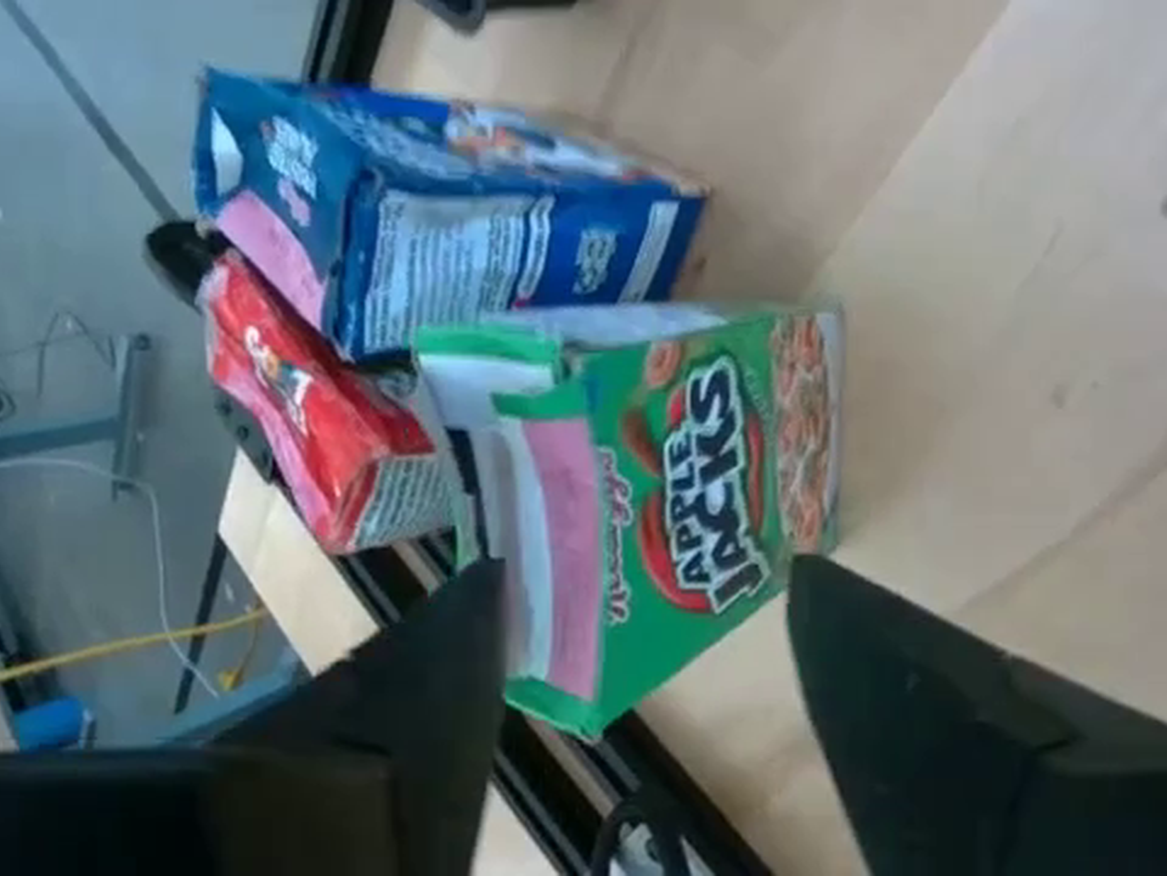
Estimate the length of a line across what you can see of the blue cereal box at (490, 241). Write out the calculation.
Real size: about 13.7 cm
Opposite edges: (199, 203), (679, 266)
Apparent size = sqrt((679 - 199)^2 + (266 - 203)^2) = 484 px
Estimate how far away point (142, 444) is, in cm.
279.1
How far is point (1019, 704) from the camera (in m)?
0.065
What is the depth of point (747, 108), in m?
0.224
